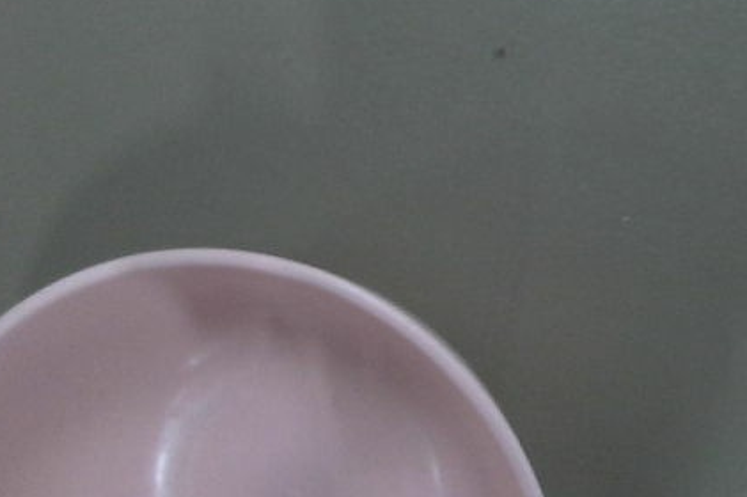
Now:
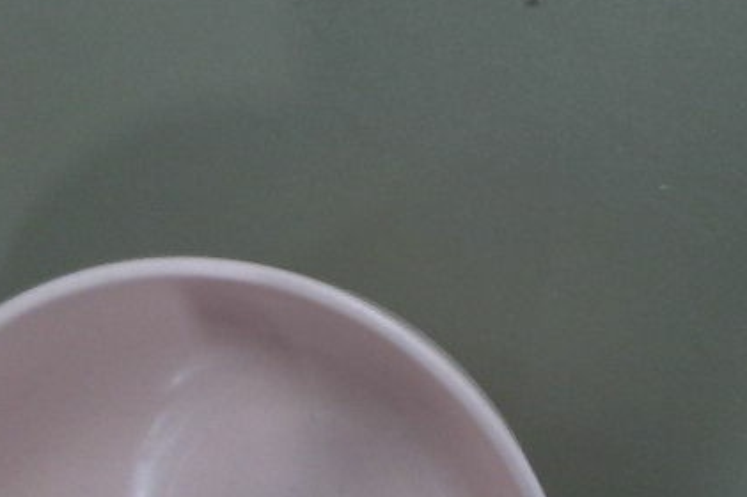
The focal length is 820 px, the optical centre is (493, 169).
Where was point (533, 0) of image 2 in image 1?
[500, 52]
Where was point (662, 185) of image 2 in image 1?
[623, 218]
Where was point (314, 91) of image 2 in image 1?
[305, 139]
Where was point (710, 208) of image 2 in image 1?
[667, 238]
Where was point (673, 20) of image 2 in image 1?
[628, 67]
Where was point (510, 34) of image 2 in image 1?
[480, 83]
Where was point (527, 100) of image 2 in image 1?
[498, 143]
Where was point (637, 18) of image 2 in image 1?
[596, 66]
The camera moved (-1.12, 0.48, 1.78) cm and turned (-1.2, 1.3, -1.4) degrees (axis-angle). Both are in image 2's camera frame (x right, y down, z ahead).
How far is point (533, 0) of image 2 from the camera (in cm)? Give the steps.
Same point in image 1: (500, 52)
Lens distortion: small
Corrected for the turn = (500, 52) rotated by (1.2, -1.3, 1.4) degrees = (484, 34)
Disparity in x = 484 - 533 = -49 px
Pixels from centre = 484 - 493 = -9 px
Depth = (focal length * move right - pixels from centre * move ahead) / disparity = (820 * (-1.12) - (-9) * 1.78) / (-49) = (-918.4 - (-16.02)) / (-49) = -902.38 / (-49) = 18.4 cm
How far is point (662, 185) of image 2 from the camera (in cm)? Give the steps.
Same point in image 1: (623, 218)
Lens distortion: small
Corrected for the turn = (623, 218) rotated by (1.2, -1.3, 1.4) degrees = (603, 204)
Disparity in x = 603 - 662 = -59 px
Pixels from centre = 603 - 493 = 110 px
Depth = (focal length * move right - pixels from centre * move ahead) / disparity = (820 * (-1.12) - 110 * 1.78) / (-59) = (-918.4 - 195.8) / (-59) = -1114.2 / (-59) = 18.9 cm
